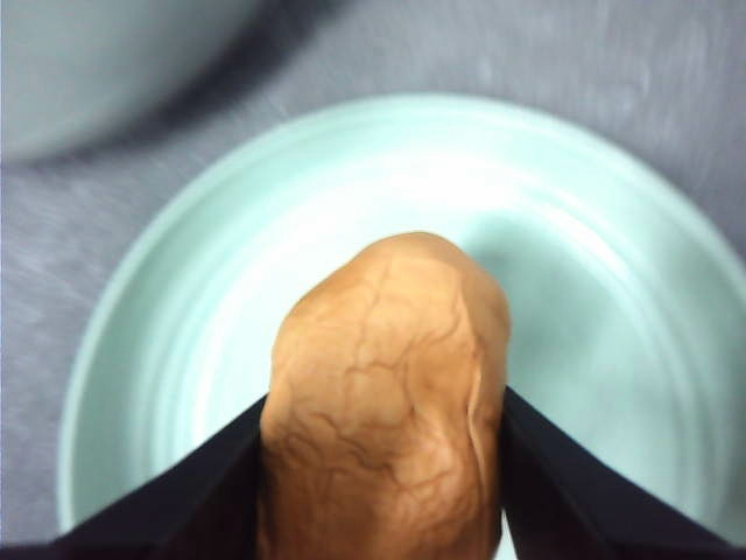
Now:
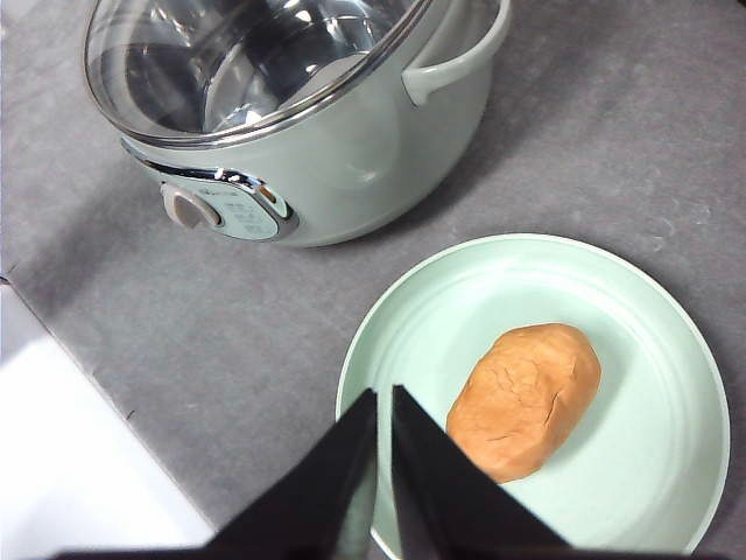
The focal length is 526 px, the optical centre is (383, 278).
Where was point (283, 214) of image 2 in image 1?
out of view
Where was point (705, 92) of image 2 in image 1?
out of view
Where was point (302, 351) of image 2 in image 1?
[33, 353]
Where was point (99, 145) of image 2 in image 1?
out of view
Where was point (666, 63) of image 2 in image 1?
out of view
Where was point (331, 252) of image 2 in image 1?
[77, 171]
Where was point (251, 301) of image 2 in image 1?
out of view
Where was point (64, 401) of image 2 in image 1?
out of view
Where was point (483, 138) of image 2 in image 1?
out of view
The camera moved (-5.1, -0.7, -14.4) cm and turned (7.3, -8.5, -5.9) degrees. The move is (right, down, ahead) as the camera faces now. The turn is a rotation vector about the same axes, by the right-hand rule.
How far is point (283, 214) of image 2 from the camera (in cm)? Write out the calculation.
In image 1: out of view, so can't triangulate
Depth by eye: about 31.3 cm
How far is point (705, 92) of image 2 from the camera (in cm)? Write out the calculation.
In image 1: out of view, so can't triangulate
Depth by eye: about 34.1 cm
